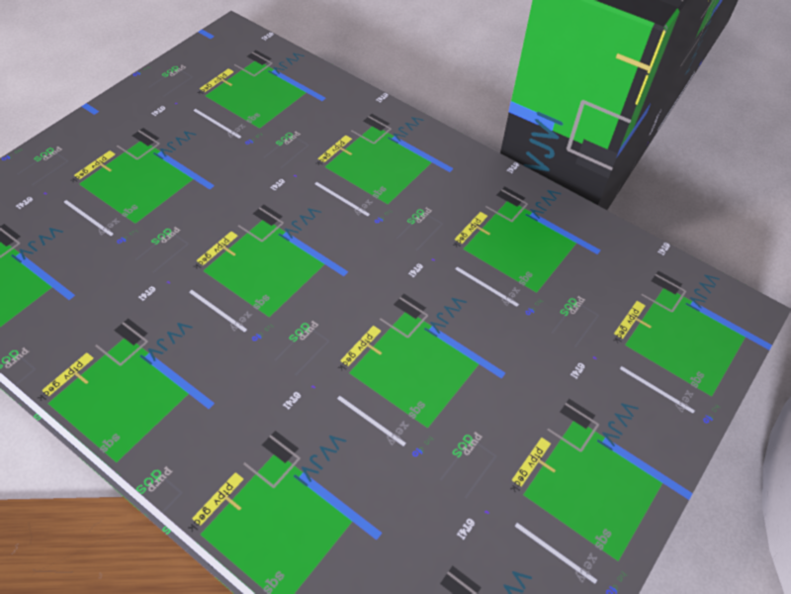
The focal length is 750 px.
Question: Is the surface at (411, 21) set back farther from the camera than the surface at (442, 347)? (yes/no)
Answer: yes

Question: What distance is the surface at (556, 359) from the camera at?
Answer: It's 201 mm away.

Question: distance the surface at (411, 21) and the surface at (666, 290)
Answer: 188 mm or so.

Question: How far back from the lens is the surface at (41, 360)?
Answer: Somewhere near 194 mm.

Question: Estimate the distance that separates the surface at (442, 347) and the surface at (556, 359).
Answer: Roughly 31 mm.

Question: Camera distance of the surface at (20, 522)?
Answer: 200 mm, roughly.

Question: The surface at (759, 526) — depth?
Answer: That's 209 mm.

